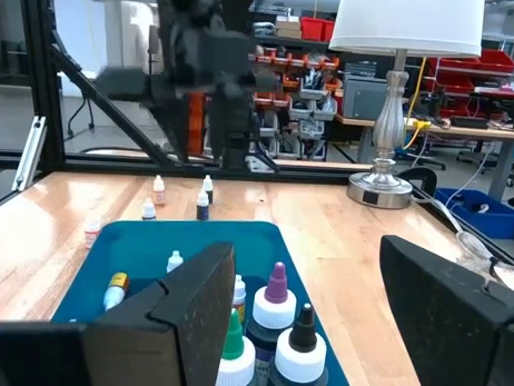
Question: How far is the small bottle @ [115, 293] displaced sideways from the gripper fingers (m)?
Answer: 0.164 metres to the left.

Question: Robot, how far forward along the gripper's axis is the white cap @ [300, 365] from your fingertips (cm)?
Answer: 4.8 centimetres.

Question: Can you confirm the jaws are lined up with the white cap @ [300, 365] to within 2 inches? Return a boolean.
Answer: False

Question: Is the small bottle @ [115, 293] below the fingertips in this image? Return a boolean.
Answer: True.

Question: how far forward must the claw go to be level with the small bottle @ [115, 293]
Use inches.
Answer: 7.7 inches.

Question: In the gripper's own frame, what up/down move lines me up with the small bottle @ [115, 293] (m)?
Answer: 0.164 metres down.

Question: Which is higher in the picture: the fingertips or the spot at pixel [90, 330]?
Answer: The fingertips.

